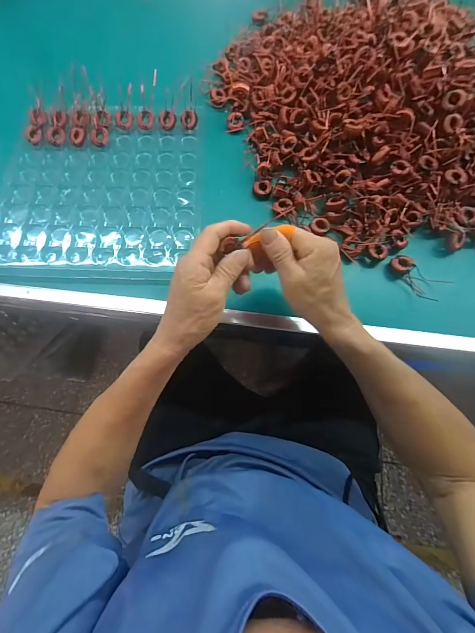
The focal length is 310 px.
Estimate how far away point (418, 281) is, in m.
0.391
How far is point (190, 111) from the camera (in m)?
0.476
